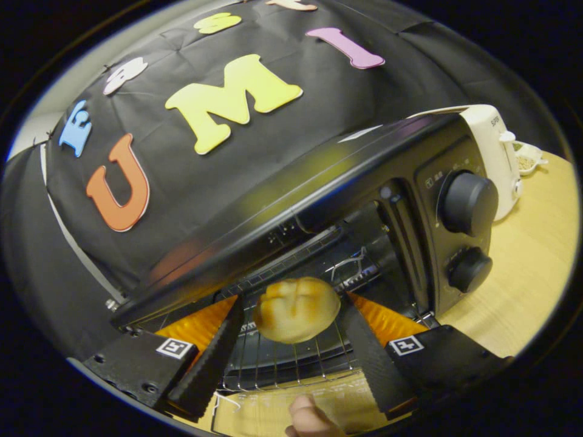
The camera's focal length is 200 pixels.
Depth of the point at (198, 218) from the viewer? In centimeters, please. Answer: Approximately 47.3 centimeters.
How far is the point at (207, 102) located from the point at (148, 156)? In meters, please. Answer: Close to 0.249 meters.
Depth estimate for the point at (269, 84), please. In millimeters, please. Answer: It's about 416 millimeters away.
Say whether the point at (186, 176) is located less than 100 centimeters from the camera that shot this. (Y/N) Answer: Y
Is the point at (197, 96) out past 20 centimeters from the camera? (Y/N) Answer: Y
